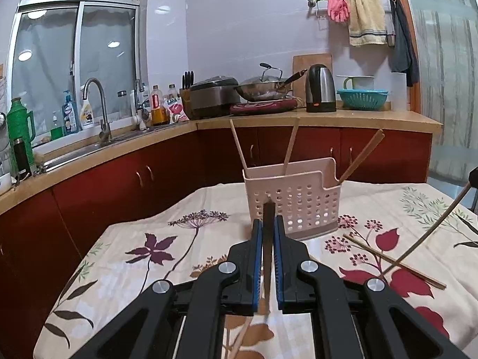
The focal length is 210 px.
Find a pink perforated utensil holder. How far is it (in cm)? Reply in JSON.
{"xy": [304, 195], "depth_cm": 38.5}
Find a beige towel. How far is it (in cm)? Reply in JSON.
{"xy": [367, 22], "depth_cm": 89.8}
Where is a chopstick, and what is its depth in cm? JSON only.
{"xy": [417, 273], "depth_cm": 26.8}
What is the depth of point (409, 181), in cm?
72.4
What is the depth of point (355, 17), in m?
0.929
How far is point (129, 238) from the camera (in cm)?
43.9
